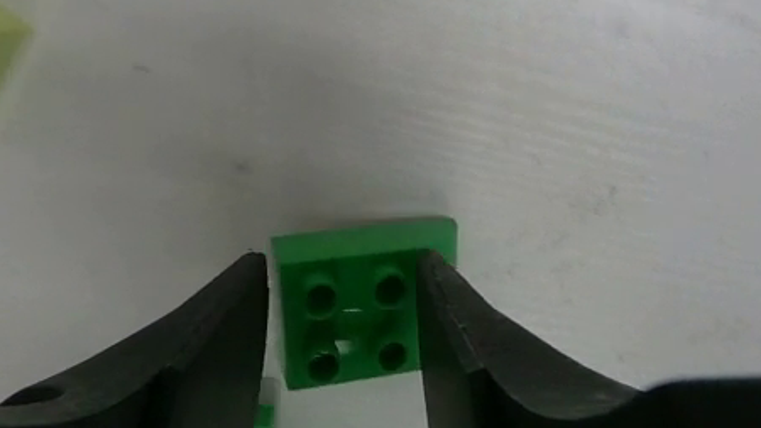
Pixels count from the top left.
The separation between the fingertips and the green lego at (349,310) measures 1.1 centimeters.
